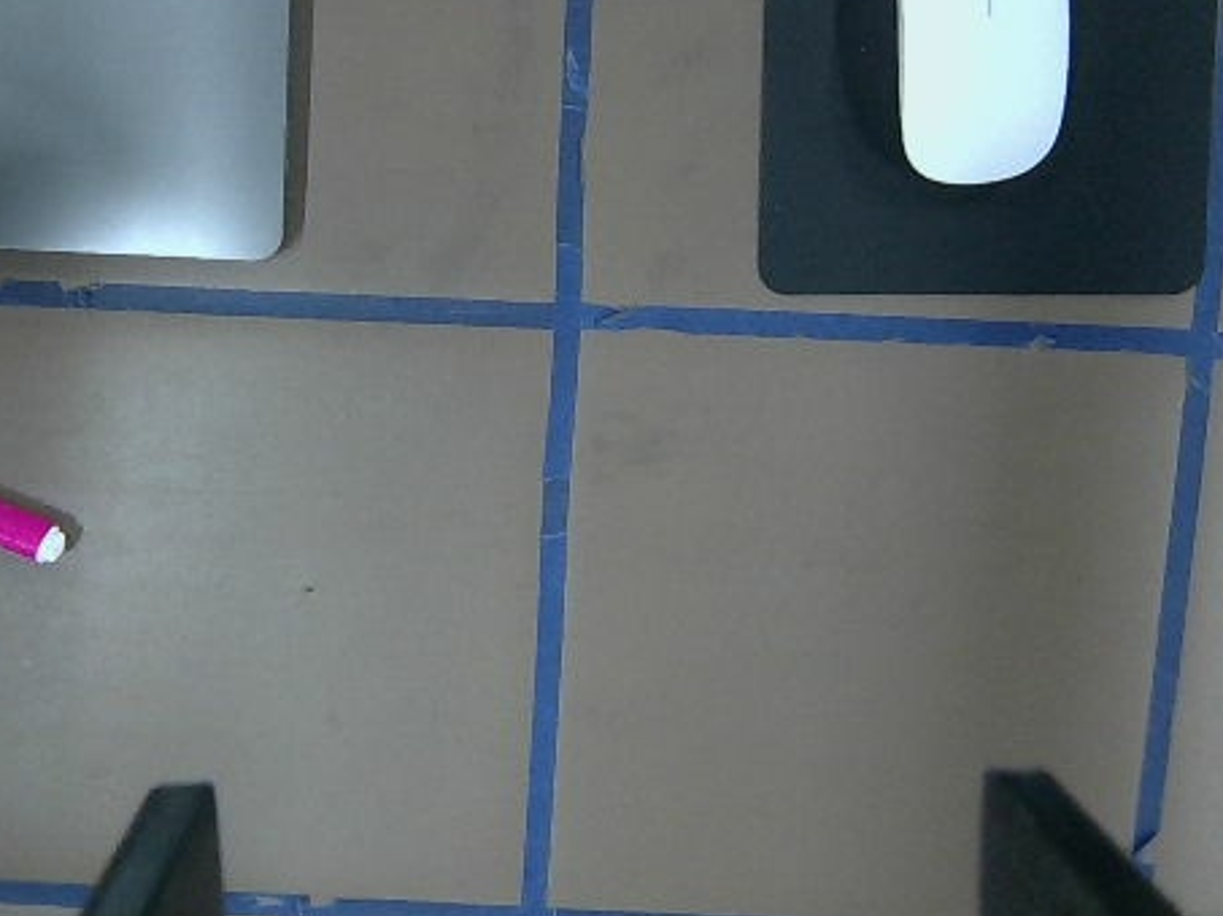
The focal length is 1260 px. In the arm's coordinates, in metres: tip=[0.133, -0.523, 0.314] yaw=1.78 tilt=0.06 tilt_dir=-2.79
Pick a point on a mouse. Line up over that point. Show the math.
Mouse: pixel (984, 20)
Going straight down, the gripper lands at: (542, 466)
Gap right in the picture ≈ 0.155 m
Gap up in the picture ≈ 0.156 m
Picture right, in the arm's axes = (cos(yaw), sin(yaw)) = (cos(1.78), sin(1.78)) = (-0.208, 0.978)
Picture up, in the arm's axes = (-sin(yaw), cos(yaw)) = (-0.978, -0.208)
Move = gap right * picture right + gap up * picture up = 0.155 * (-0.208, 0.978) + 0.156 * (-0.978, -0.208) = (-0.185, 0.119) m
New position = tip + move = (0.133, -0.523) + (-0.185, 0.119) = (-0.052, -0.404) m
Length of the move = sqrt((-0.185)^2 + 0.119^2) = 0.220 m
Lined up already (within 0.02 m)? 0.220 >= 0.02, so no
